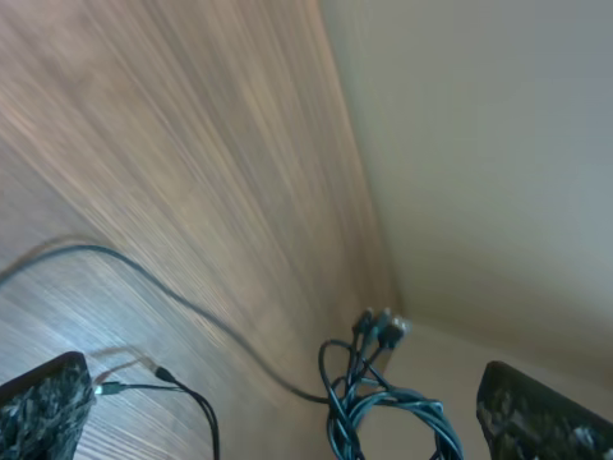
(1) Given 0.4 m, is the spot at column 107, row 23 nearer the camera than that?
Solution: yep
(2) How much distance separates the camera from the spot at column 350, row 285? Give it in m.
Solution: It's roughly 0.746 m from the lens.
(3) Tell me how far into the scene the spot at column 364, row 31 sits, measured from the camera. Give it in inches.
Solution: Somewhere near 20.7 in.
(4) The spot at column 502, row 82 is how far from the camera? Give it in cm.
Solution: Estimated at 49.6 cm.
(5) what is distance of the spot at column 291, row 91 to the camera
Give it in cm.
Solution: Close to 49.9 cm.
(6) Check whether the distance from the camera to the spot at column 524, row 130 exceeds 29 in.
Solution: nope
